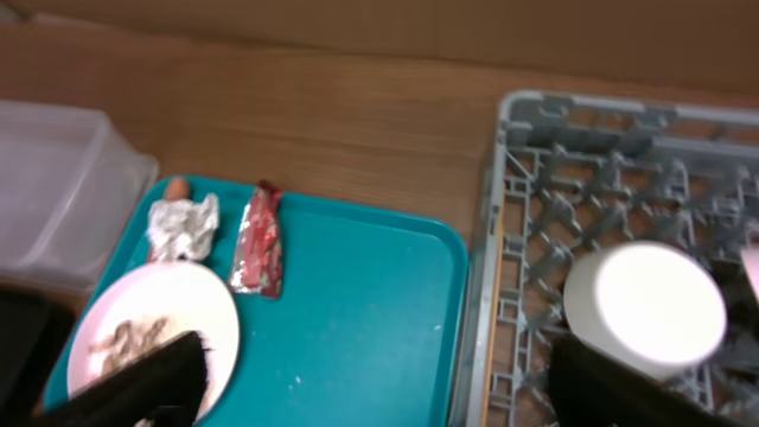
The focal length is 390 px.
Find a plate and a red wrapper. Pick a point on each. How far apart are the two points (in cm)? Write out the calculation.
Plate: pixel (178, 291), depth ≈ 43.0 cm
Red wrapper: pixel (256, 268), depth ≈ 40.9 cm
Difference in the image plane ≈ 9.9 cm
Depth difference = 43.0 − 40.9 = 2.1 cm
Distance = √(difference in the image plane² + depth difference²) = √(9.9² + 2.1²) = 10.1 cm
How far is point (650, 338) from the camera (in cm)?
29.5
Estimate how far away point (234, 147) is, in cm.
52.4
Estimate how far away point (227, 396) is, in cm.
39.4
